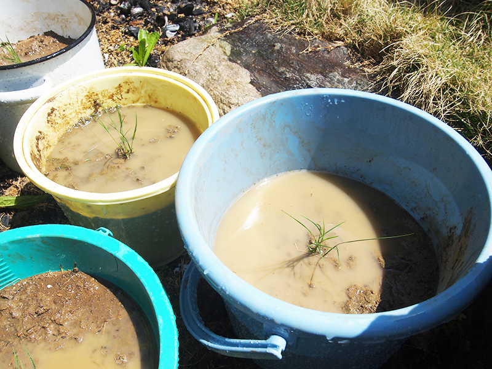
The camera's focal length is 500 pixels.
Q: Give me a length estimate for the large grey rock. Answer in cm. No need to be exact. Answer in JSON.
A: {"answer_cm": 35}
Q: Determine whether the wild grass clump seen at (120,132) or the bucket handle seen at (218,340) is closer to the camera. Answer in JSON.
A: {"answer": "bucket handle"}
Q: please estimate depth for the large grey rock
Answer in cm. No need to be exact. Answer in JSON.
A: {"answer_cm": 88}
